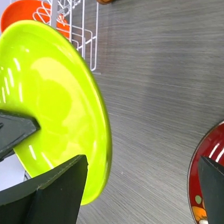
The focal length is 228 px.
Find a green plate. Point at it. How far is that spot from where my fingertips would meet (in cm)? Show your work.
Where the fingertips would meet: at (141, 161), depth ≈ 14.9 cm
Green plate: at (52, 105), depth ≈ 19.6 cm
Forward = object depth - fingertip depth = 19.6 - 14.9 = 4.7 cm
Right of the fingertips ≈ -7.8 cm
Down from the fingertips ≈ -4.2 cm
Total distance = √(forward² + right² + down²) = √(4.7² + (-7.8)² + (-4.2)²) = 10.0 cm
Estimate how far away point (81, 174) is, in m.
0.138
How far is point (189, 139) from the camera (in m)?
0.284
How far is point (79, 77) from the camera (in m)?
0.153
